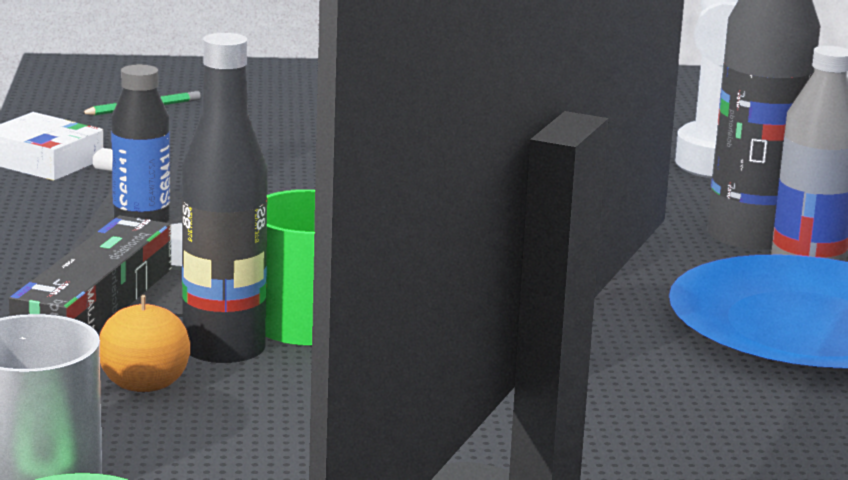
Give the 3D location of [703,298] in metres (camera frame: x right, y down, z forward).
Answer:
(0.216, 0.045, 1.542)

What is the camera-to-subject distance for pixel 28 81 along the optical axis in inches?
79.80

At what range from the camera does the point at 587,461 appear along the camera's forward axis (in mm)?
1307

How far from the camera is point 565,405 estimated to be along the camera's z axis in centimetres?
110.0

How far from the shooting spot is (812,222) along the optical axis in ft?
5.285

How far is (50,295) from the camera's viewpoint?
4.655 feet

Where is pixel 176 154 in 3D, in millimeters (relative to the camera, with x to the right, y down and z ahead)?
(-228, -79, 1837)

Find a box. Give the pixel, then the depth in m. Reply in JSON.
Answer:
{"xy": [100, 273], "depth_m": 1.460}

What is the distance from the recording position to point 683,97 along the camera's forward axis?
6.779 ft

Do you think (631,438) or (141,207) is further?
(141,207)

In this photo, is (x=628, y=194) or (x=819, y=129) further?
(x=819, y=129)

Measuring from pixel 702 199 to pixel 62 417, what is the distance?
759 millimetres

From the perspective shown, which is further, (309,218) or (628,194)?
(309,218)

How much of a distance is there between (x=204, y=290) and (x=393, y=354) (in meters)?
0.514

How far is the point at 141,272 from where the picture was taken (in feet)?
4.980

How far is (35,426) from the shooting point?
119.5cm

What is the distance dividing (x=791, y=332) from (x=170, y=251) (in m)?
0.484

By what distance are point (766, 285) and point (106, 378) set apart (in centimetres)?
53.2
